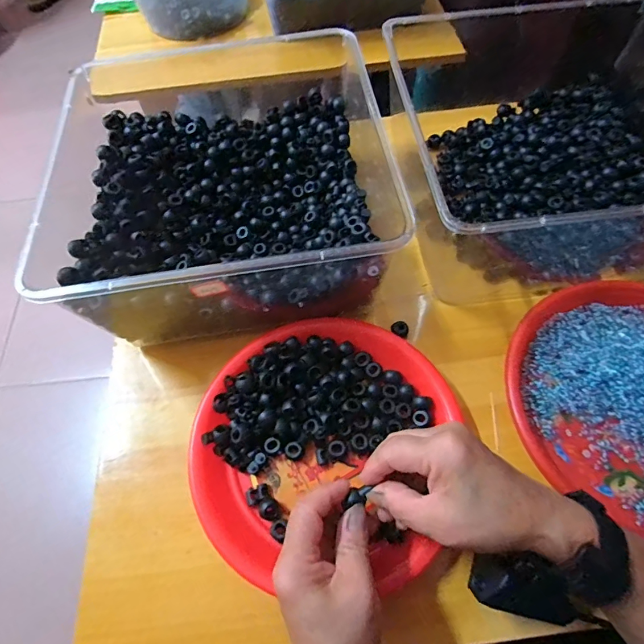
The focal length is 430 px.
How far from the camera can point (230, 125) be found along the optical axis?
503 mm

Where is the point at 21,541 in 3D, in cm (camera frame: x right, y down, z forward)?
(-60.2, 44.0, 86.1)

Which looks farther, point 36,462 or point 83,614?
point 36,462

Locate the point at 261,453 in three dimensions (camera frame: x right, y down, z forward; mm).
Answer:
(-54, 116, 379)

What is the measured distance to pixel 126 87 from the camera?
2.526ft

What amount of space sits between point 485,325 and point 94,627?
429mm

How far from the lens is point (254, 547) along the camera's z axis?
339 millimetres

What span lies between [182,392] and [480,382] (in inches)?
11.53

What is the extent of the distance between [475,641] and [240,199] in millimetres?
469

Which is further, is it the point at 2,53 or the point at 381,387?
the point at 2,53

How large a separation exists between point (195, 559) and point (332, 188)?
0.385 m

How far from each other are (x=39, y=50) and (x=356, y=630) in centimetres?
224.2

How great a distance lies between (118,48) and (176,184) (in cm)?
45.5

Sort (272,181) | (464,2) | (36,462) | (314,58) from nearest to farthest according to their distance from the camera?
(272,181) → (314,58) → (36,462) → (464,2)

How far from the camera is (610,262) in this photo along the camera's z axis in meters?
0.457

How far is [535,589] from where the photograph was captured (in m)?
0.288

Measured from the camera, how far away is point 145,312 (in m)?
0.376

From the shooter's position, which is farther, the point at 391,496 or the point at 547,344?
the point at 547,344

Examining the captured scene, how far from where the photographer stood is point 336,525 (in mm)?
301

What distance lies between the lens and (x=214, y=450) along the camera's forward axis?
1.229 feet

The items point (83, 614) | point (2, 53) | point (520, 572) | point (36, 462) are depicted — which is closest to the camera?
point (520, 572)

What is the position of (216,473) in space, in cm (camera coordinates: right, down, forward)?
(-9.1, 13.0, 36.8)

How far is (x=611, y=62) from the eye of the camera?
507mm
